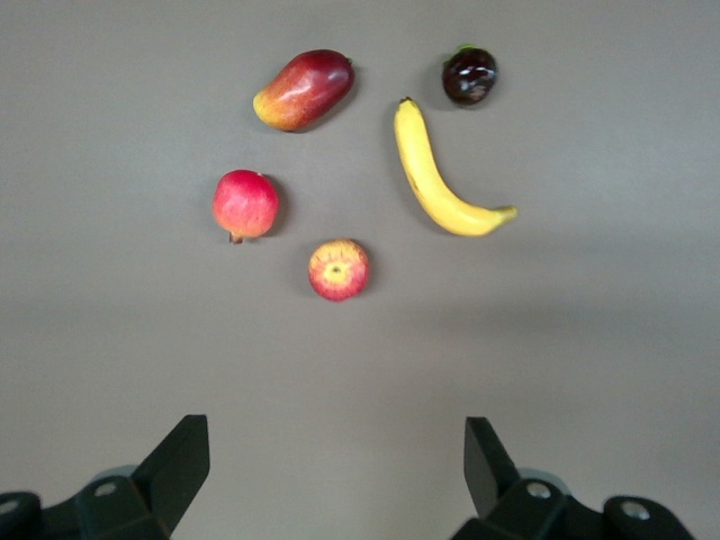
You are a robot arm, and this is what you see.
Q: So that the arms' paths don't cross, which object should the left-hand arm in the image handle, the small dark fruit at (470, 77) or the red-orange mango?
A: the red-orange mango
Q: If this photo were printed on thin paper and viewed through the back against a light, would the uniformly red round fruit at (244, 205) appear to the left or right of the banana?
A: right
Q: Of the small dark fruit at (470, 77) and the uniformly red round fruit at (244, 205), how many sit further left in the photo than the uniformly red round fruit at (244, 205): none or one?
A: none
Q: Reading this image like a line of English text, which would you reach first, the banana or the red-orange mango?
A: the red-orange mango
